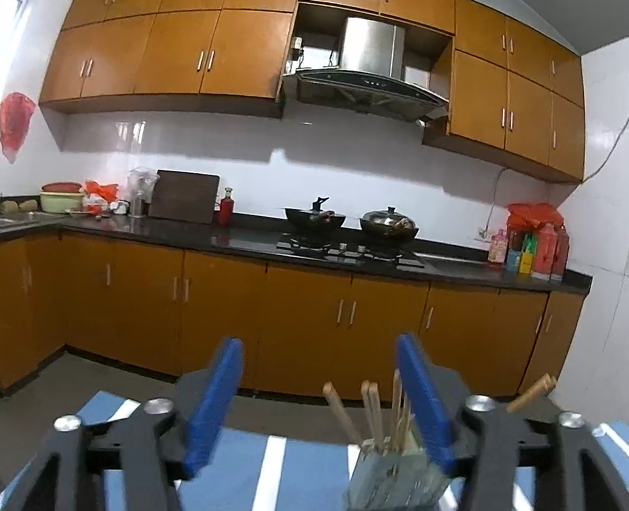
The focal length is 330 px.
### Which is the more distant of the striped desk at pixel (262, 507) and the spot at pixel (238, 249)?
The spot at pixel (238, 249)

### Which is the more distant of the spot at pixel (389, 472) and the spot at pixel (293, 46)?
The spot at pixel (293, 46)

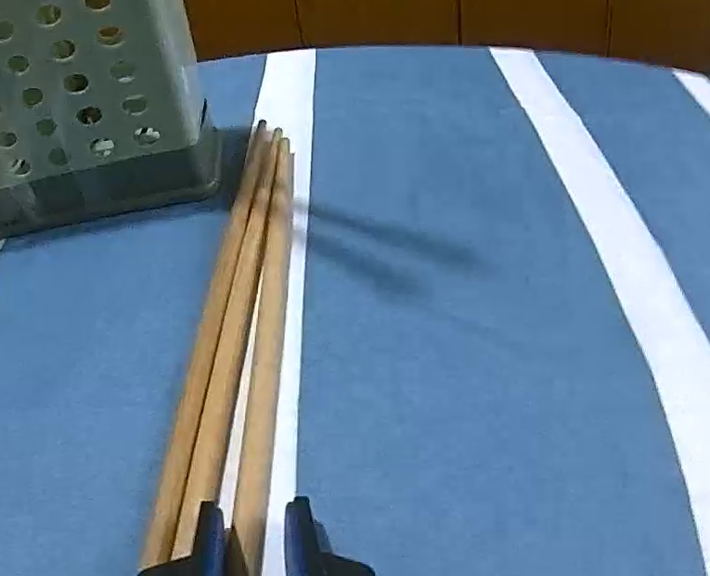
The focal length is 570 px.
### Which is the more distant of the spot at pixel (415, 446) and the pale green plastic utensil holder at pixel (20, 83)?
The pale green plastic utensil holder at pixel (20, 83)

### Which is the more distant of the spot at pixel (202, 550) and the spot at pixel (650, 395)?
The spot at pixel (650, 395)

